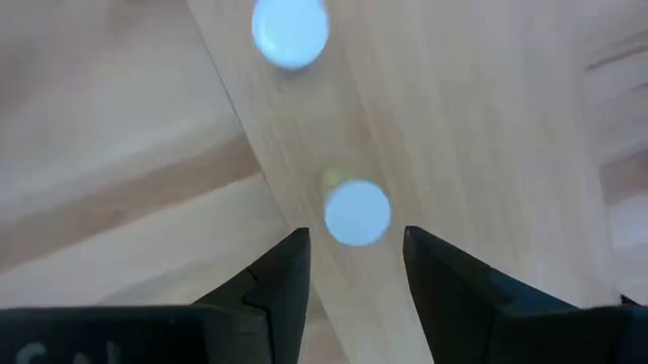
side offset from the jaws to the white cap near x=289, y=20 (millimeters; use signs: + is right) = -23
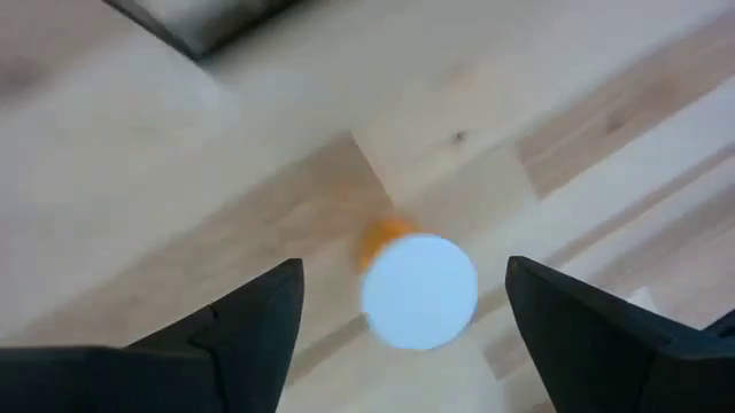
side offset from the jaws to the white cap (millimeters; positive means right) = +7
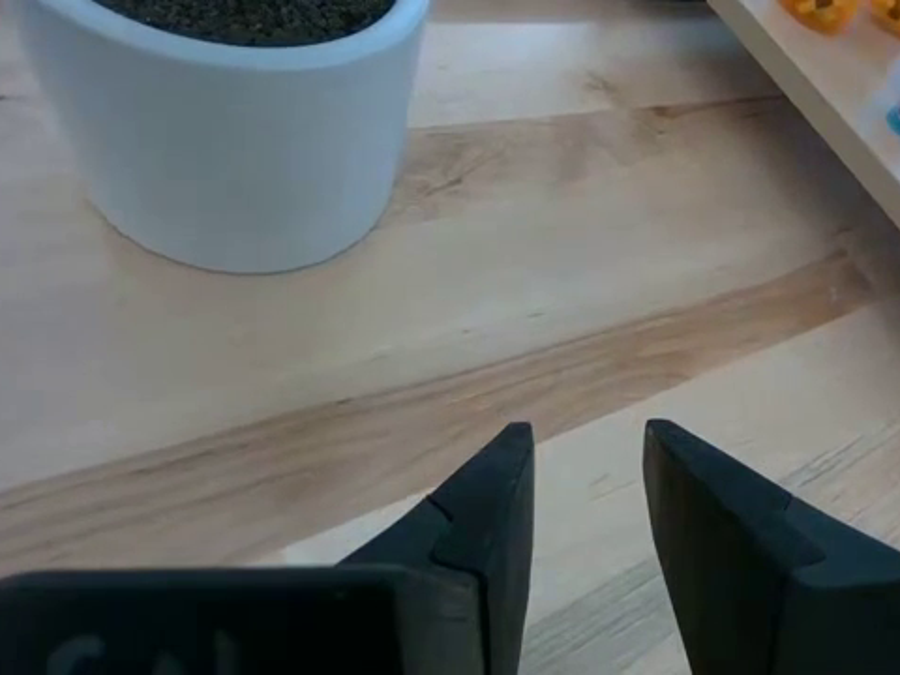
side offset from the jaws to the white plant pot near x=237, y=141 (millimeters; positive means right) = -76
